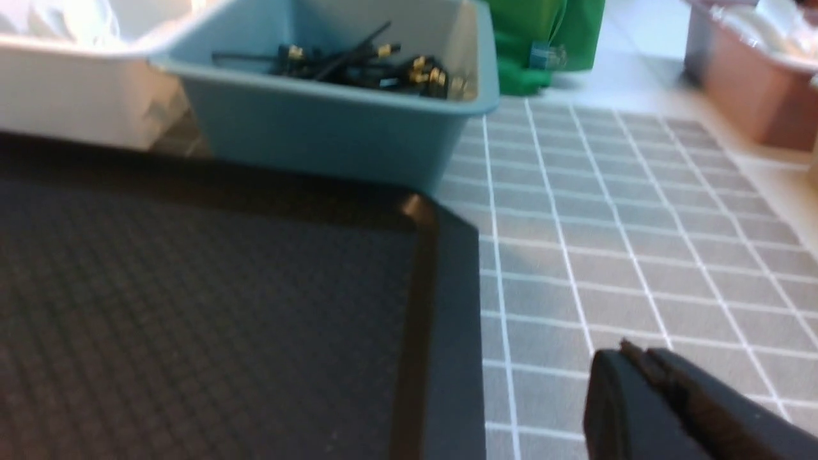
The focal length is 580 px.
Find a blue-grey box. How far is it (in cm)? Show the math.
Position in the image: (332, 127)
Endpoints: (188, 97), (499, 97)
Size in pixels = 499 - 188 = 311 px
True size ≈ 20.1 cm
Distance = focal length · true size / size in pixels = 580 · 20.1 / 311 = 37.5 cm
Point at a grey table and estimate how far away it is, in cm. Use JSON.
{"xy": [638, 255], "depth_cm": 39.5}
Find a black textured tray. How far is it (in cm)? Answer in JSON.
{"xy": [191, 307], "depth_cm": 30.6}
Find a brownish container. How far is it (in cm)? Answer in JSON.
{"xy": [747, 82], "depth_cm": 59.4}
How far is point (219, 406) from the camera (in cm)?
25.8
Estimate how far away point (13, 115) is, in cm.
40.6
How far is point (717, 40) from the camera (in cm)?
66.3
